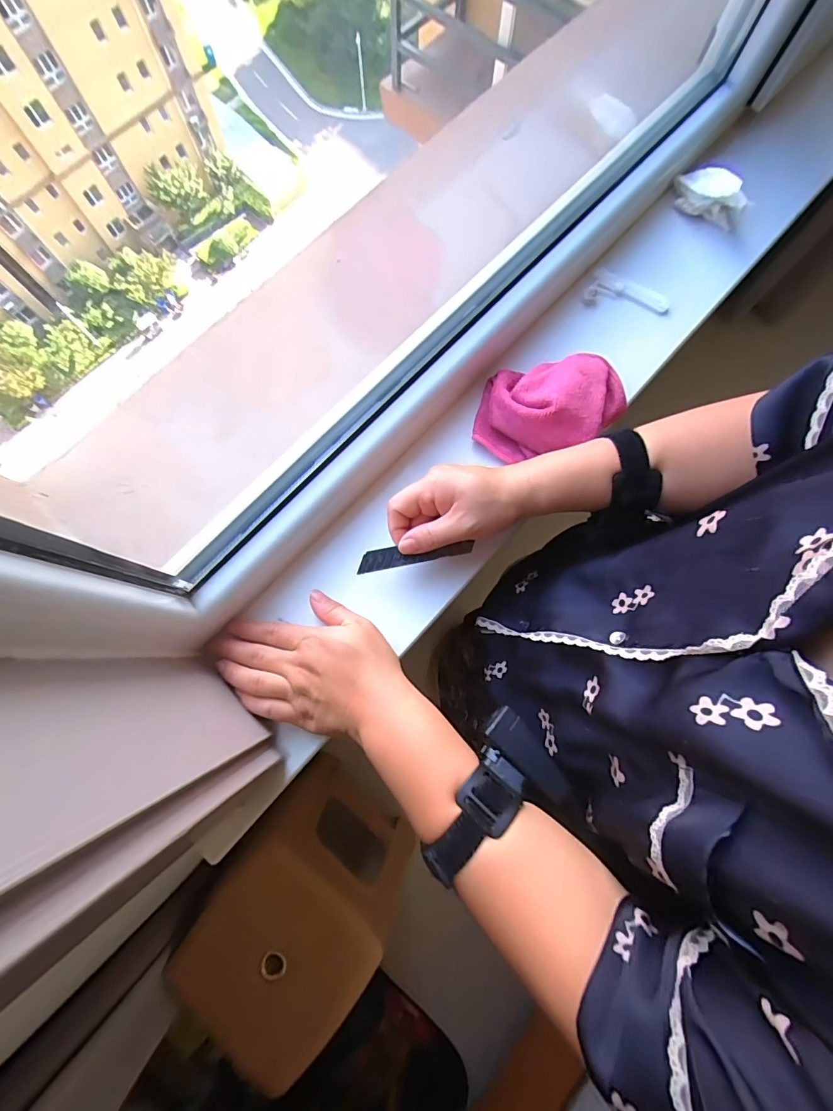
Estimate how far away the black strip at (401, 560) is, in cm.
36.8
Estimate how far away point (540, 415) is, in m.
0.377
